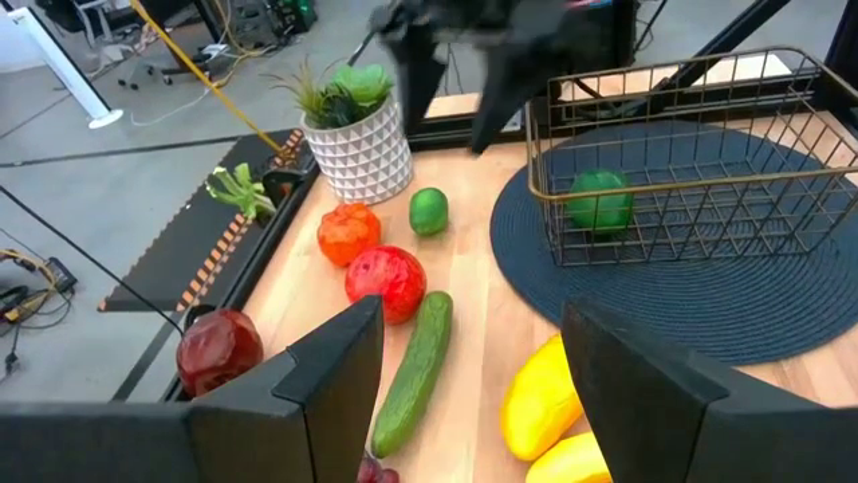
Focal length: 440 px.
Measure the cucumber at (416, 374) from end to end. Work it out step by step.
Real size ~ 15.7 cm
Edges: (384, 457), (447, 294)
Apparent size = sqrt((447 - 384)**2 + (457 - 294)**2) = 175 px
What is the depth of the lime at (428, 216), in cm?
53.6
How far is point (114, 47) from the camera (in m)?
4.452
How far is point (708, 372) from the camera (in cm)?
6.7
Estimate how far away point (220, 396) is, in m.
0.061
